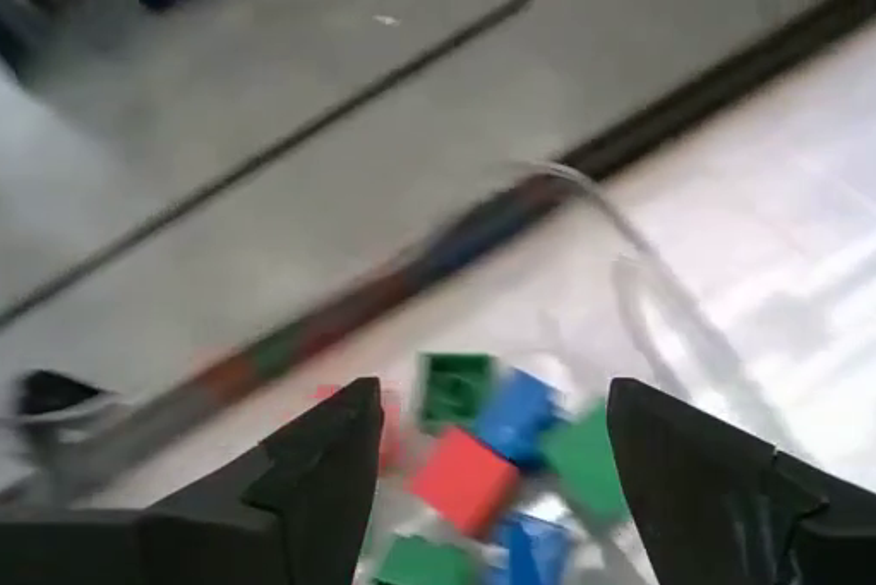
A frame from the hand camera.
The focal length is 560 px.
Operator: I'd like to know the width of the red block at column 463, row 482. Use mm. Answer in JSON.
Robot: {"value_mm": 31}
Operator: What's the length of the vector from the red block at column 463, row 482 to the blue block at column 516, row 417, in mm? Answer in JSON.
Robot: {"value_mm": 32}
